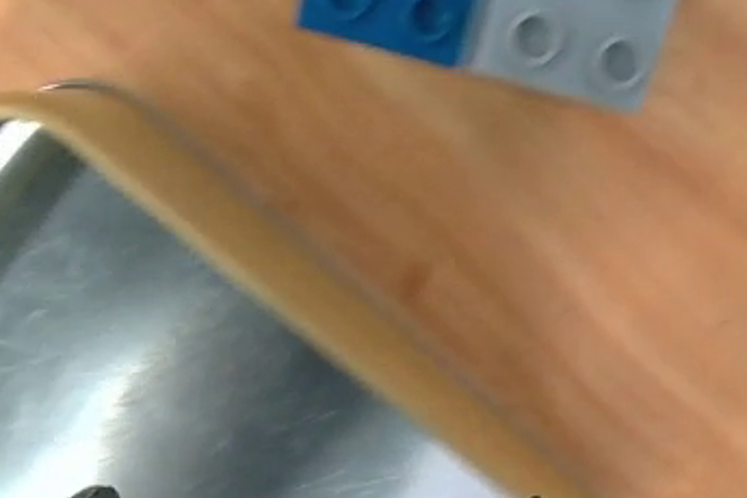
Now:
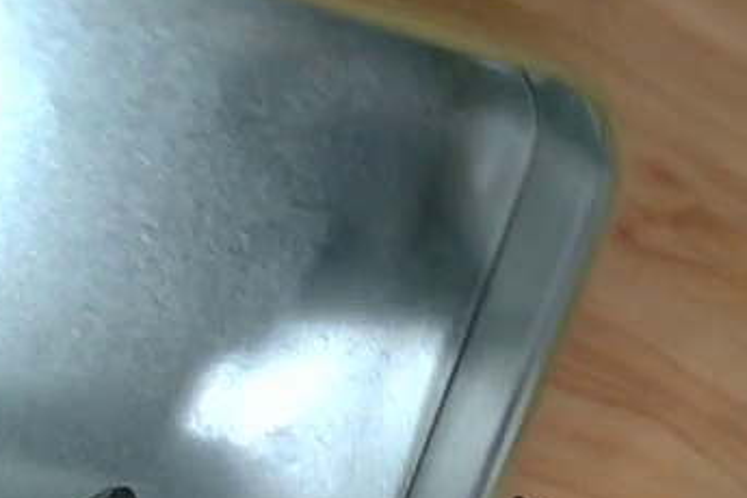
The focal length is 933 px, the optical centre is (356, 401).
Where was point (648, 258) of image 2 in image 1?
out of view
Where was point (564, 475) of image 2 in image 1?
out of view
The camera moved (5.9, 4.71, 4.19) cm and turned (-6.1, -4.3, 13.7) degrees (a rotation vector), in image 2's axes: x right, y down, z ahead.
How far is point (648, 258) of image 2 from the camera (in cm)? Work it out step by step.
Same point in image 1: out of view, so can't triangulate
Depth ≈ 21.5 cm
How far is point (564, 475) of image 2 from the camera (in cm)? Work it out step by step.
Same point in image 1: out of view, so can't triangulate
Depth ≈ 23.8 cm
